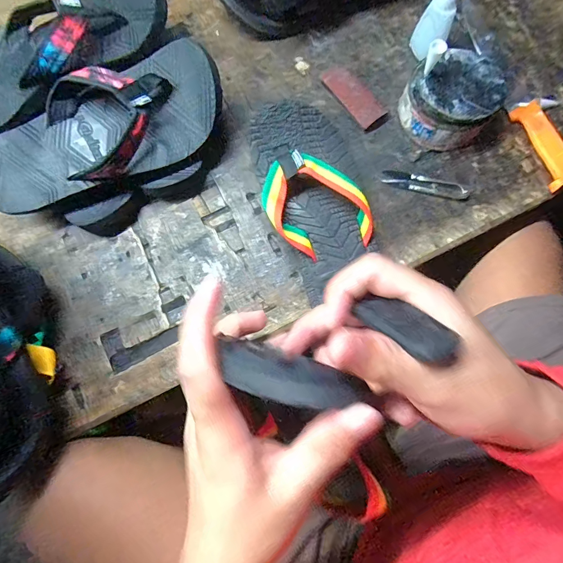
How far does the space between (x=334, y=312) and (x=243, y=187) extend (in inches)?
11.59

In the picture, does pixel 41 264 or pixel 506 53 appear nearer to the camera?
pixel 41 264

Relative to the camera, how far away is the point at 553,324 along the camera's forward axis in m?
0.430

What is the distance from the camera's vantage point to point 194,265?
427mm

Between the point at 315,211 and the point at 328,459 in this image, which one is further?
the point at 315,211

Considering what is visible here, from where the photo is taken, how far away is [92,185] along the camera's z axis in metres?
0.401

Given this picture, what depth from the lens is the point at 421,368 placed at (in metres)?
0.169

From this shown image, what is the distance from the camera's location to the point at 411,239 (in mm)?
430

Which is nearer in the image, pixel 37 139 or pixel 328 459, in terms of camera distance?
pixel 328 459

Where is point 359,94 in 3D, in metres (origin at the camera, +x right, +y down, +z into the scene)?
(0.099, -0.239, 0.469)

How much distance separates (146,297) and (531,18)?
625 mm

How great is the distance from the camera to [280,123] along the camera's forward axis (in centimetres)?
41.8

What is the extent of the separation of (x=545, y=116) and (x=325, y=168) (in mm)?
294

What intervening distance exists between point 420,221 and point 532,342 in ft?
0.618

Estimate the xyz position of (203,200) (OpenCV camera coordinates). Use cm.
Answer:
(-9.5, -9.8, 44.7)

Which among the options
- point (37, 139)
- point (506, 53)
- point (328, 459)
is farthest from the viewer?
point (506, 53)

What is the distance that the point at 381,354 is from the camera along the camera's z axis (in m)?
0.169

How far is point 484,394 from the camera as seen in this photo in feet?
0.589

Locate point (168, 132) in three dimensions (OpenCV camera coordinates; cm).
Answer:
(-12.6, -16.5, 40.8)

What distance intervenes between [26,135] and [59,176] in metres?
0.057

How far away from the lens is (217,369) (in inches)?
6.91

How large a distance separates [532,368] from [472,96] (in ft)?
1.050

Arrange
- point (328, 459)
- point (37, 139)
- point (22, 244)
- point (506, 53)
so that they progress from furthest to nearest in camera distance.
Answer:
point (506, 53) → point (22, 244) → point (37, 139) → point (328, 459)
